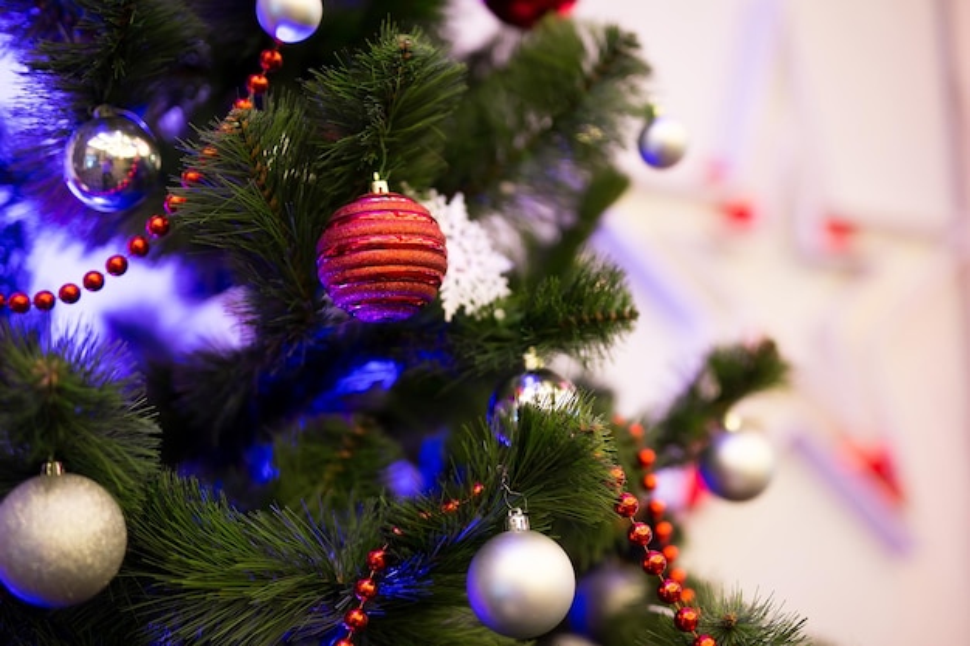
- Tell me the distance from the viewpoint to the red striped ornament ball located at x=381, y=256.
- ~78.5 cm.
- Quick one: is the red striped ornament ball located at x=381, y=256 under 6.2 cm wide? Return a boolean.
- False
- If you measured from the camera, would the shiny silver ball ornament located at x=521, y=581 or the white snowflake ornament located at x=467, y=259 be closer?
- The shiny silver ball ornament.
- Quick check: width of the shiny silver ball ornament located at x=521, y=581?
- ~6.0 cm.
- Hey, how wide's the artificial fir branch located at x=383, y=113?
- ~9.4 cm.
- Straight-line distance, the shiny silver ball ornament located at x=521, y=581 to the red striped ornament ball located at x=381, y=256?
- ~20.8 cm.
